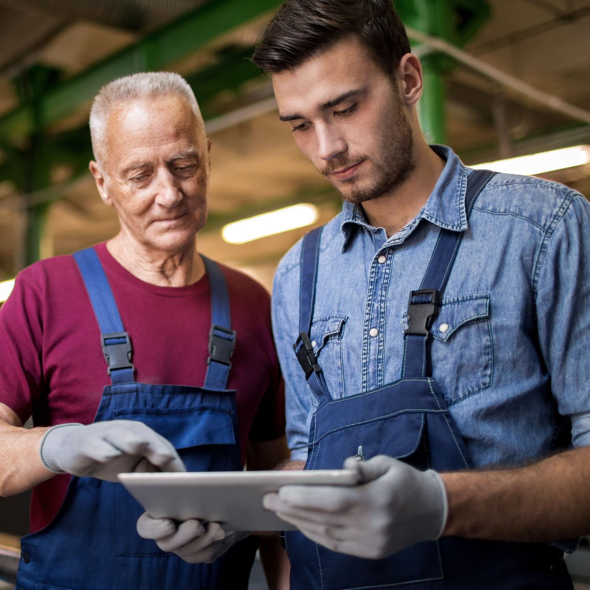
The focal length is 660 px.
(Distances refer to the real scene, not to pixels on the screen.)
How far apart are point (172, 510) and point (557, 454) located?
72 cm

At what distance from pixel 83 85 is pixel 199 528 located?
15.9ft

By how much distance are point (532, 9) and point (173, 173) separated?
4.79 meters

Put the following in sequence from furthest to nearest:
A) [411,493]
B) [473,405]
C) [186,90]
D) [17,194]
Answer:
[17,194]
[186,90]
[473,405]
[411,493]

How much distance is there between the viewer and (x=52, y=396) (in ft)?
5.69

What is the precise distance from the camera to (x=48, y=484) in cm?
171

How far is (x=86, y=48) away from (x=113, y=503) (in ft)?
17.9

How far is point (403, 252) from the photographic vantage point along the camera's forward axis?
1.48 meters

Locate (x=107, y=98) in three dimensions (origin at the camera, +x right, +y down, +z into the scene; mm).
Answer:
(-549, -576, 1937)

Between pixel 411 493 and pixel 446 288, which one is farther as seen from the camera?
pixel 446 288

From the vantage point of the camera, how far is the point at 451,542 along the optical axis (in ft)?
4.08

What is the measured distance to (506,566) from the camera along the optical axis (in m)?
1.23

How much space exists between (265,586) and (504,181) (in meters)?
2.04

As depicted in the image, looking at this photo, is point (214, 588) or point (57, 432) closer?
point (57, 432)

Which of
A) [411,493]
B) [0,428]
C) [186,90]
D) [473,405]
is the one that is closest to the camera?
[411,493]

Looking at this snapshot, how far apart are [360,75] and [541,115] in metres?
6.65

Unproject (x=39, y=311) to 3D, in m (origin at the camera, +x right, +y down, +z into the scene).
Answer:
(-0.68, 0.04, 1.75)

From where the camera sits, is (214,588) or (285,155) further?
(285,155)

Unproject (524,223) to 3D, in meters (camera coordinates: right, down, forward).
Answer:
(0.46, -0.14, 1.34)

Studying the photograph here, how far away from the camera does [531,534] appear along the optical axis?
1.17 m

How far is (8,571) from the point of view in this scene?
6.08ft

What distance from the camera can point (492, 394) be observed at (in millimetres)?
1280

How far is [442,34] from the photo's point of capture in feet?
12.0
